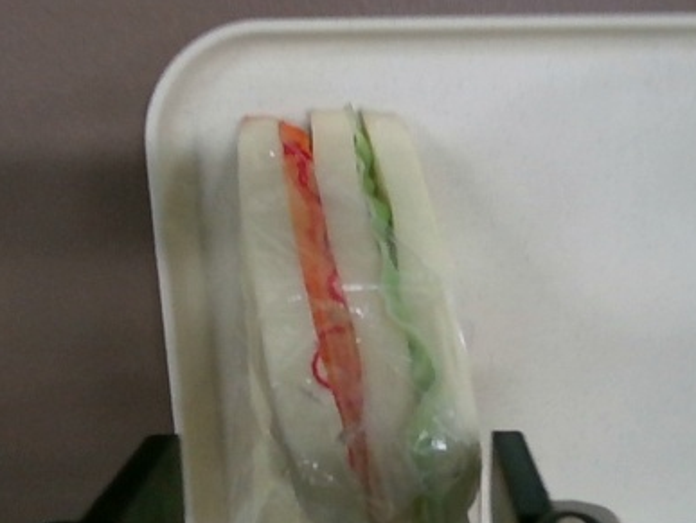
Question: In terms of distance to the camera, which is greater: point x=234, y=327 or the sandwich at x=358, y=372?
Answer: Comparing point x=234, y=327 with the sandwich at x=358, y=372, the object at greater depth is point x=234, y=327.

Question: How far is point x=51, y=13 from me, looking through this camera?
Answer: The camera's distance to point x=51, y=13 comes out to 21.1 centimeters.

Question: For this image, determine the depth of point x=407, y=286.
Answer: Measured from the camera, point x=407, y=286 is 17.4 centimeters away.

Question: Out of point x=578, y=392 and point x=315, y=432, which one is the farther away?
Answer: Given point x=578, y=392 and point x=315, y=432, the farther one from the lens is point x=578, y=392.

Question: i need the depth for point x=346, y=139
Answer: By my estimate, point x=346, y=139 is 20.3 centimeters from the camera.

